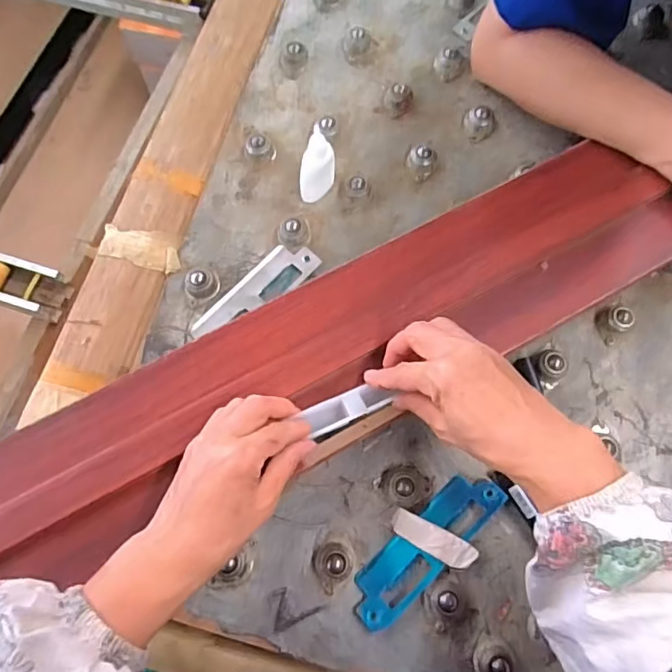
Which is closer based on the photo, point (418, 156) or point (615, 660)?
point (615, 660)

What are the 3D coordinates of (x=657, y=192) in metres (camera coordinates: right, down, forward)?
(0.282, -0.125, 0.460)

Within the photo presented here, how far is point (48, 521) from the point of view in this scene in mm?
365

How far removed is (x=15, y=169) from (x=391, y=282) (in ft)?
3.905

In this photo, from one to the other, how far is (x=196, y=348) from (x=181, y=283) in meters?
0.092

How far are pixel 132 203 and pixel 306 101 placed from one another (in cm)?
20.6

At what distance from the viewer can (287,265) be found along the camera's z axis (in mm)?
479

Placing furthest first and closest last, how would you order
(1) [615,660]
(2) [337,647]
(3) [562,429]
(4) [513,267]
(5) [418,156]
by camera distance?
(5) [418,156]
(4) [513,267]
(2) [337,647]
(3) [562,429]
(1) [615,660]

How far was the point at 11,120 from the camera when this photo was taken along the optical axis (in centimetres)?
138.4

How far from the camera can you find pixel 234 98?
1.801 feet

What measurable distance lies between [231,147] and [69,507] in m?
0.358

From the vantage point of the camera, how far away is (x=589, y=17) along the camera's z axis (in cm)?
43.4

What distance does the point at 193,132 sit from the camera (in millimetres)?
531

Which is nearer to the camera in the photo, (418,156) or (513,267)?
(513,267)

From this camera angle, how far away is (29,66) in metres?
1.367

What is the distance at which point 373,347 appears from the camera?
40.2cm

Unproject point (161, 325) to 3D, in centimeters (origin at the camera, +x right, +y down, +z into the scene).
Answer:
(-15.5, -0.9, 46.6)

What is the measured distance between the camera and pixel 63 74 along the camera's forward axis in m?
1.357

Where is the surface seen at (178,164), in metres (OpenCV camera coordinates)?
(-0.156, -0.170, 0.519)

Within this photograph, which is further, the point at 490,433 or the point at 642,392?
the point at 642,392

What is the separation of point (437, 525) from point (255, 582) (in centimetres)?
14.6

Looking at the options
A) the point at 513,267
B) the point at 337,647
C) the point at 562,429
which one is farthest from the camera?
the point at 513,267

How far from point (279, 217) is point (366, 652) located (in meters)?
0.373
